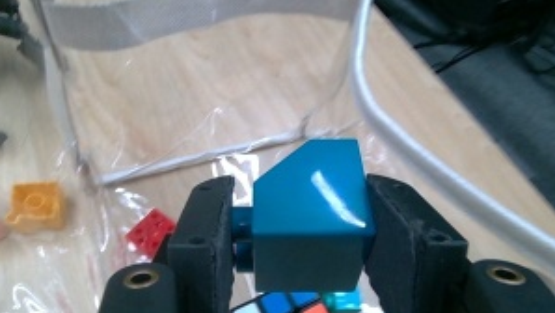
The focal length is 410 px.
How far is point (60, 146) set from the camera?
1.120ft

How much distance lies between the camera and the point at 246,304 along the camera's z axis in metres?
0.233

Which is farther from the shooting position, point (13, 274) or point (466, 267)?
point (13, 274)

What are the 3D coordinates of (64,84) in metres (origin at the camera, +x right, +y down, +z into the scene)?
(-0.116, -0.039, 0.218)

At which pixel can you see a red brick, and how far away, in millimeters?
[149, 231], 290 millimeters

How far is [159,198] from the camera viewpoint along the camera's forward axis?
328 millimetres

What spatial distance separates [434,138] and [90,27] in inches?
13.46

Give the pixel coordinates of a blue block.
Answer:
(310,211)

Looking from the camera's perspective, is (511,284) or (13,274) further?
(13,274)

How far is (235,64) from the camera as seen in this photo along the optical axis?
0.434 meters

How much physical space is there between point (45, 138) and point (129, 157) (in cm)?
7.4

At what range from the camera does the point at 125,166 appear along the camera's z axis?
33.9 cm

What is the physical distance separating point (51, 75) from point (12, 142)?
0.165 metres

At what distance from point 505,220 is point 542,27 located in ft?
5.217

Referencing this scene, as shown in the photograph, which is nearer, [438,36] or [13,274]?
[13,274]

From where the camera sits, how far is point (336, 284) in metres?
0.097

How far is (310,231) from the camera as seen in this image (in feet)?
0.276

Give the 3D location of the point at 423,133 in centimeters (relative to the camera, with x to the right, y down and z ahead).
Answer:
(15.0, -2.3, 42.2)

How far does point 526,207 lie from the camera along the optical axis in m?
0.388
